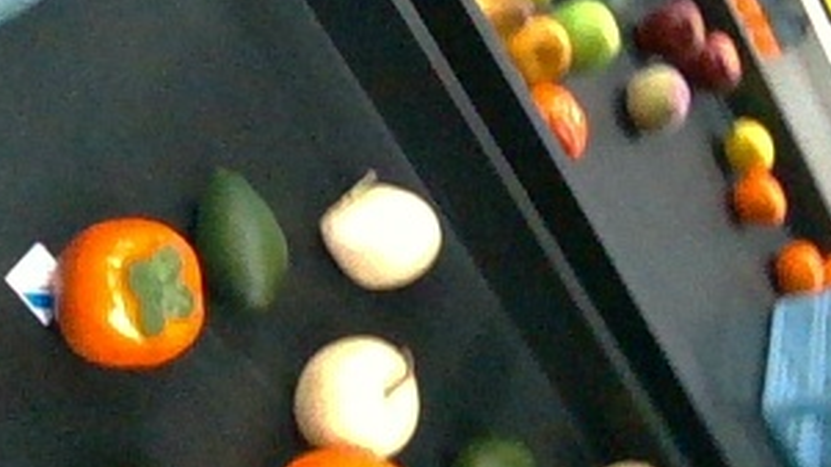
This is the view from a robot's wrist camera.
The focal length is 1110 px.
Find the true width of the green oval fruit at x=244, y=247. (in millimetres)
66mm
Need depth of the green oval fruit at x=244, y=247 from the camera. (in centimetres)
70.2cm
